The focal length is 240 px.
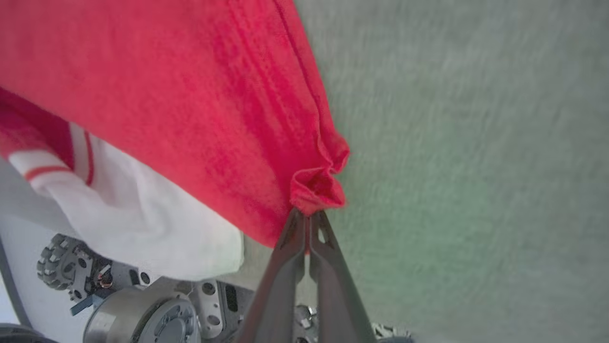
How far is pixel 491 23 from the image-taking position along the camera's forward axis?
7.8cm

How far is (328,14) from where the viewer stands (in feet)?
0.289

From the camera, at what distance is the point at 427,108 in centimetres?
8.9

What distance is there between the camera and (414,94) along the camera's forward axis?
8.9cm

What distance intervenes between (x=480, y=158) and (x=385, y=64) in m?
0.051

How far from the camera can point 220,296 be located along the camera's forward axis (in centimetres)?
35.3

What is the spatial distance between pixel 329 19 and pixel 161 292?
387 mm

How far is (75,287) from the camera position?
17.40 inches

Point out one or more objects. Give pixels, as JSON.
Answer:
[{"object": "white sleeve", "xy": [142, 229]}]

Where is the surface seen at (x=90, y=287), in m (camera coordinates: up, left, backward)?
(-0.227, 0.415, -0.443)

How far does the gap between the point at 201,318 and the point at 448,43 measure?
454mm

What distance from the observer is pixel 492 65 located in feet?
0.265

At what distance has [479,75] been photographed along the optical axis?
0.270 ft

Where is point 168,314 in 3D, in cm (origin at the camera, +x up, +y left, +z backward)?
(-18.9, 17.9, -30.7)

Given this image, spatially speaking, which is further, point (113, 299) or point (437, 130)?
point (113, 299)

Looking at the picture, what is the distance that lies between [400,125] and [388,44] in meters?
0.031

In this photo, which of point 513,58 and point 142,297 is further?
point 142,297

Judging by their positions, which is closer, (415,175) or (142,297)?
(415,175)
